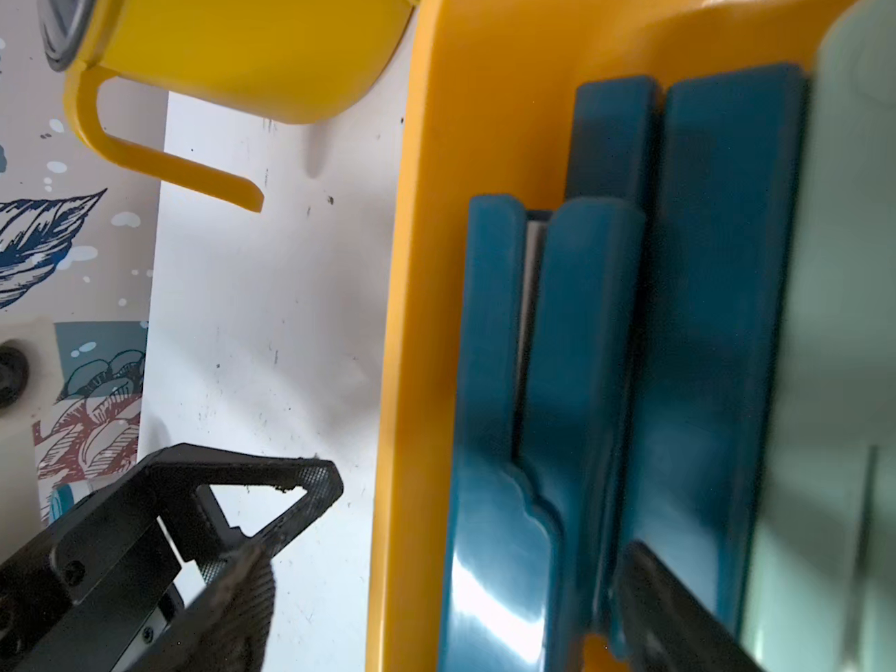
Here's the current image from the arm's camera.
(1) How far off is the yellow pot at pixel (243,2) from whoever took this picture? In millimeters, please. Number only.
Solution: 173
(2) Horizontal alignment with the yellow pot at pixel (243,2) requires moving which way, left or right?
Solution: left
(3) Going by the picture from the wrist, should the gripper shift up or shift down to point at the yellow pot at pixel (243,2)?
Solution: up
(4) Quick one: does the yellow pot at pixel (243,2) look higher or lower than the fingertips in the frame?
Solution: higher
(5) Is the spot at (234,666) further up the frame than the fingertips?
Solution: no
